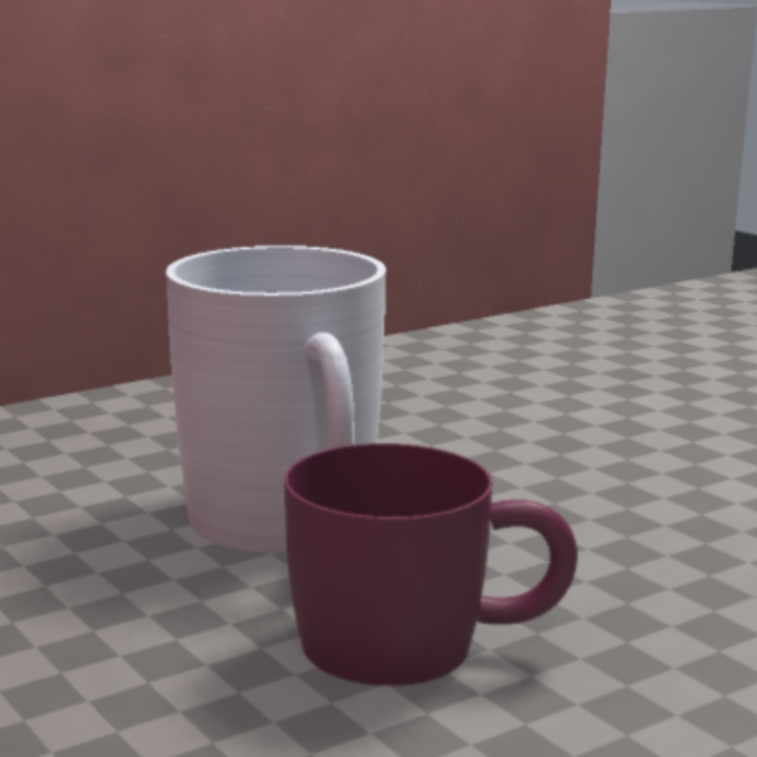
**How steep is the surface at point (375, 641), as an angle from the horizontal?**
82 deg

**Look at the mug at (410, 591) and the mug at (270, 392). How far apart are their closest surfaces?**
0.6 inches

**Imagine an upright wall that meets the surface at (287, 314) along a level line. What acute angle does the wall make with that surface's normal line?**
90 deg

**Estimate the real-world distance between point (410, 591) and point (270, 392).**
5.0 inches

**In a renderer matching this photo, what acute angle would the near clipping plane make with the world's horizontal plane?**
73 deg

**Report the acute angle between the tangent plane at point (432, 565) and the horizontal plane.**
88 deg

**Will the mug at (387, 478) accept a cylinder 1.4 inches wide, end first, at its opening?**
Yes

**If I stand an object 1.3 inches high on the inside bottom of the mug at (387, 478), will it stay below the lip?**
Yes

